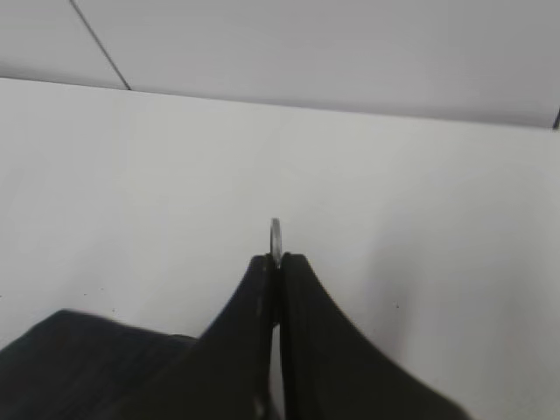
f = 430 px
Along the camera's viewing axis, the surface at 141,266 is 353 mm out.
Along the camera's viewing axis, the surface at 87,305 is 348 mm out.
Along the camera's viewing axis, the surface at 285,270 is 104 mm out.
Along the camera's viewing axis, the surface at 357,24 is 334 mm out.
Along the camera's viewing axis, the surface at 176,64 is 442 mm out.
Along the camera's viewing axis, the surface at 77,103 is 495 mm out.
